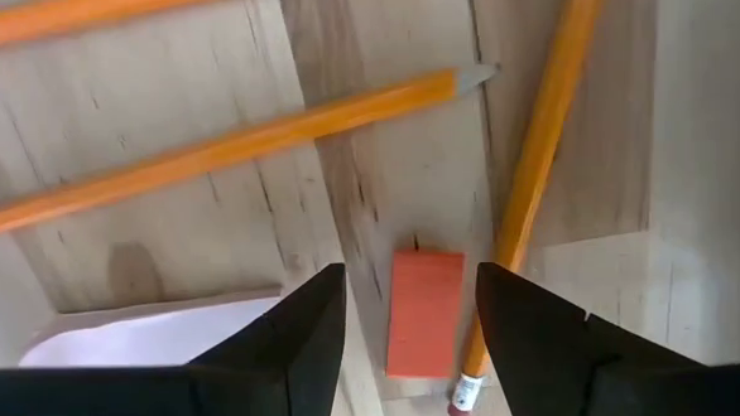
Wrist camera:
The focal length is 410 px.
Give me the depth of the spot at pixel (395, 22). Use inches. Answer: Roughly 3.9 in.
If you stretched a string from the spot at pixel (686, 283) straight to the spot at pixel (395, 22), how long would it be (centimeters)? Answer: Roughly 11.4 cm.
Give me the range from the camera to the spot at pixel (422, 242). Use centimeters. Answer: Roughly 11.9 cm.
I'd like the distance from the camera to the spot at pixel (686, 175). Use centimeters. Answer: Roughly 10.9 cm.
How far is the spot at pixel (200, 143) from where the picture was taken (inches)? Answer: Roughly 4.3 in.
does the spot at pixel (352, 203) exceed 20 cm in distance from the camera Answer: No.
